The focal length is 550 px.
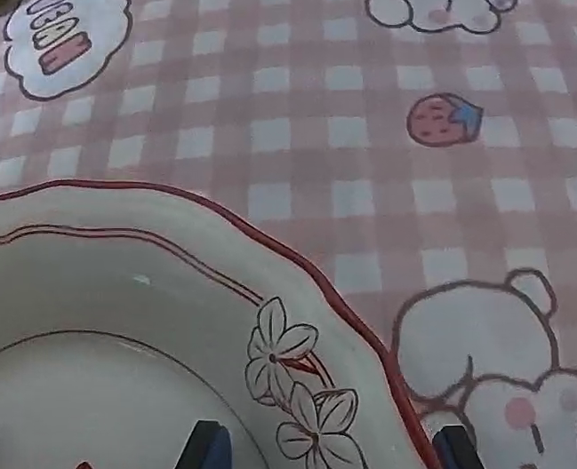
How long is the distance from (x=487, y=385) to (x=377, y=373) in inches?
1.66

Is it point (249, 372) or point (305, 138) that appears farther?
point (305, 138)

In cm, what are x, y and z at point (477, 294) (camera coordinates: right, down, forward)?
(5.0, 1.5, 13.9)

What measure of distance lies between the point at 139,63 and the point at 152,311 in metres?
0.107

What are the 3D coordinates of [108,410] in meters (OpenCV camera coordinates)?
(-0.046, 0.044, 0.129)

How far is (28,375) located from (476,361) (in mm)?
120

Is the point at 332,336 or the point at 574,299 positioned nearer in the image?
the point at 332,336

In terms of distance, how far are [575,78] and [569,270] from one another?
0.078 metres

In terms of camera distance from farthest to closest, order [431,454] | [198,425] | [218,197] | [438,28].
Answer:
[438,28] → [218,197] → [198,425] → [431,454]

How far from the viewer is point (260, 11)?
20.1 centimetres

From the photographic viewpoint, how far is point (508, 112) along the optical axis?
0.167 m

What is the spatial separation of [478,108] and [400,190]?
4.2 cm

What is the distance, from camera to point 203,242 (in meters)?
0.127

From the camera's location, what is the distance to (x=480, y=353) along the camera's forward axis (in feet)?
0.433

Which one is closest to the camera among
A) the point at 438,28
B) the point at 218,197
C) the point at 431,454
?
the point at 431,454

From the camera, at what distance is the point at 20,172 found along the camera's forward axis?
17.9 centimetres

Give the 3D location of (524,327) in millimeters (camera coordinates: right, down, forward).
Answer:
(62, 24, 134)

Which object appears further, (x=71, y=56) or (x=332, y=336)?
(x=71, y=56)

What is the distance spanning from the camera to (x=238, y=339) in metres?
0.123

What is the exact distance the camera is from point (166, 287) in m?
0.131

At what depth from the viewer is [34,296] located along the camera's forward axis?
0.449ft

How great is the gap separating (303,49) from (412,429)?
0.139 meters

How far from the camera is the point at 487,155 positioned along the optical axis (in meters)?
0.159
